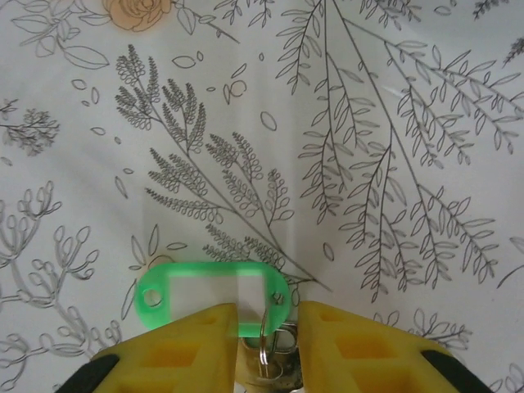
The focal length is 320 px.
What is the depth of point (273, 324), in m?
0.096
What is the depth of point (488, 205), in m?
0.095
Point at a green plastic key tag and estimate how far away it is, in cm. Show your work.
Position in the image: (173, 291)
Edges: (134, 299), (290, 299)
Apparent size = 290 - 134 = 156 px
Real size ≈ 5.1 cm
Depth = focal length * real size / apparent size = 320 * 5.1 / 156 = 10.5 cm
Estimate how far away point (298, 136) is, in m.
0.106
